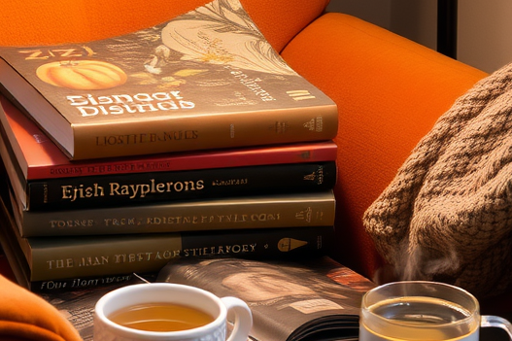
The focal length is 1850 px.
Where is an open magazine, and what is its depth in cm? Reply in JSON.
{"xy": [269, 301], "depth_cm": 161.4}
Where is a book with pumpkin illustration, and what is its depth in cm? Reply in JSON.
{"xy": [167, 87], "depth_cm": 173.0}
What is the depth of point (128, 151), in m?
1.659
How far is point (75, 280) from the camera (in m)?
1.676
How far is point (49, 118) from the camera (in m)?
1.669
